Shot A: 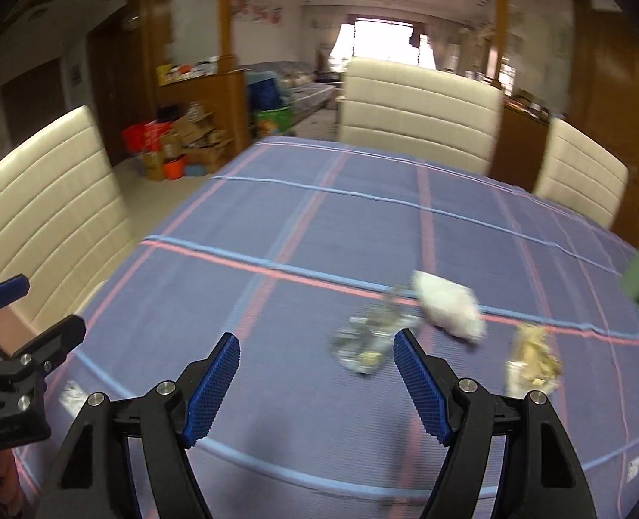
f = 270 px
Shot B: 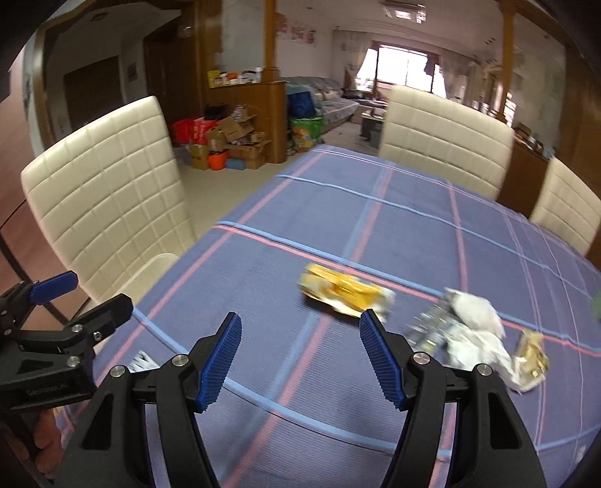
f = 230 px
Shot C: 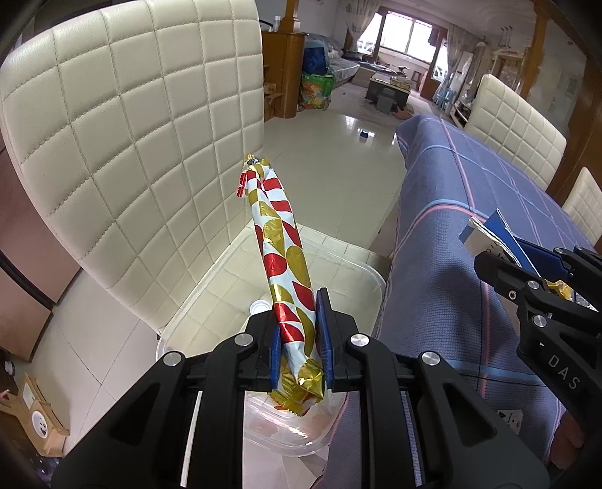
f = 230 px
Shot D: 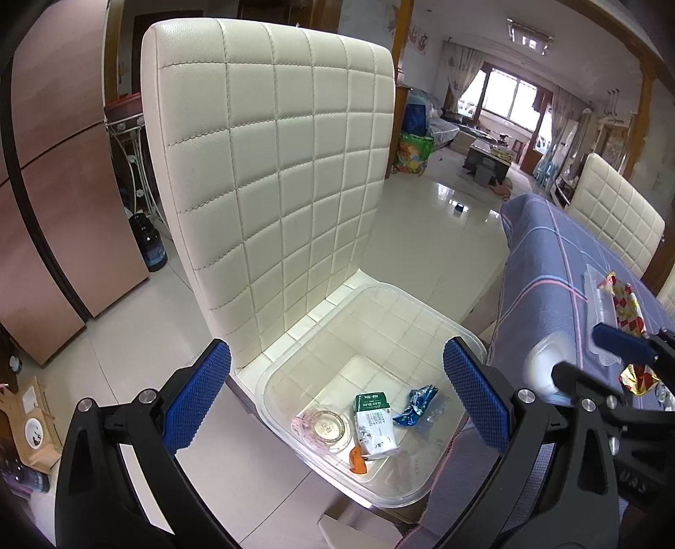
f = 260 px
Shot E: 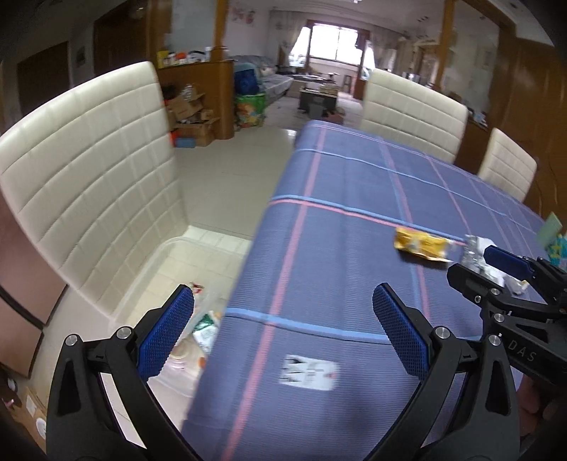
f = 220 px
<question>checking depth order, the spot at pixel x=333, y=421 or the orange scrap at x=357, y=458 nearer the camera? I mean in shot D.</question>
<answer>The orange scrap at x=357, y=458.</answer>
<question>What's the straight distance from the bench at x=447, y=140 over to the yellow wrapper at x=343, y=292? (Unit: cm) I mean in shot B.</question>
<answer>57.1 cm.</answer>
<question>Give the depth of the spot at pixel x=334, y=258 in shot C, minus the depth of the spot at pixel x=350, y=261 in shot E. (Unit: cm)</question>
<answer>29.1 cm.</answer>
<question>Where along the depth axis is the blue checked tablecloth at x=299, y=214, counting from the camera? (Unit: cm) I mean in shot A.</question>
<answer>31.5 cm.</answer>
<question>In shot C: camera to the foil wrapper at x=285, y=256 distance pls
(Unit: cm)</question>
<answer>11.3 cm.</answer>
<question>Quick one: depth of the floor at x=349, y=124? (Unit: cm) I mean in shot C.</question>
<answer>208.4 cm.</answer>
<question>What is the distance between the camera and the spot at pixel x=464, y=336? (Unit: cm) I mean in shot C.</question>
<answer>11.6 cm.</answer>
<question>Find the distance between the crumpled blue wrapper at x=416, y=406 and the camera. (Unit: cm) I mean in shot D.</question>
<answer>37.0 cm.</answer>
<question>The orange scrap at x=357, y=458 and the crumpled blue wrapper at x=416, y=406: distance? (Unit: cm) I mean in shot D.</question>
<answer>12.8 cm.</answer>
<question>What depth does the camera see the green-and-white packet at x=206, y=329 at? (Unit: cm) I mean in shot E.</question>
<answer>38.7 cm.</answer>
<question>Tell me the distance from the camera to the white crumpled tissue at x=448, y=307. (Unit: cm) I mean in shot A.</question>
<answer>18.9 cm.</answer>
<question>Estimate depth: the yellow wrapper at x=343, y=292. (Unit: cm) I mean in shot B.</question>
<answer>20.9 cm.</answer>
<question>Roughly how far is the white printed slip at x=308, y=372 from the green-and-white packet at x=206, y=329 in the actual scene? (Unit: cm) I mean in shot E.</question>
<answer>31.3 cm.</answer>
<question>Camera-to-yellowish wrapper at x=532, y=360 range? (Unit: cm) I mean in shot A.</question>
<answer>15.5 cm.</answer>
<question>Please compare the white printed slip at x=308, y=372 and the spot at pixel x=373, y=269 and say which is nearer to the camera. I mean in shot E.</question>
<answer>The white printed slip at x=308, y=372.</answer>
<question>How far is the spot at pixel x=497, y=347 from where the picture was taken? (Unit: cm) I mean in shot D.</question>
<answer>26.0 cm.</answer>
